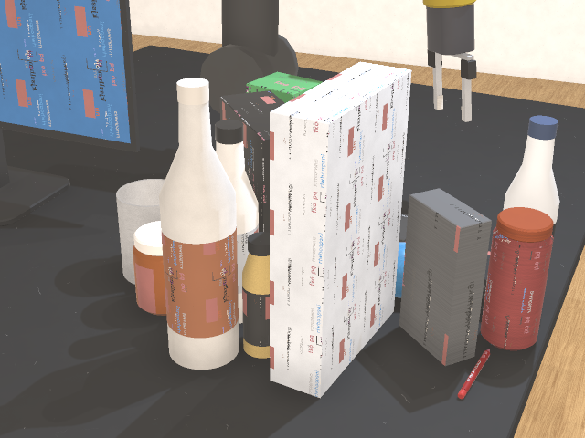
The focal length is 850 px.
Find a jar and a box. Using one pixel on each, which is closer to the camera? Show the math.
Jar: pixel (516, 277), depth ~ 88.9 cm
Box: pixel (335, 221), depth ~ 78.8 cm
Depths: 78.8 < 88.9
Closer: box
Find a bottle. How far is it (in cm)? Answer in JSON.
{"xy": [257, 297], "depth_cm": 88.5}
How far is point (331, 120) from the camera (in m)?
0.73
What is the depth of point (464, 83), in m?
1.11
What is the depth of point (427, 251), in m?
0.89
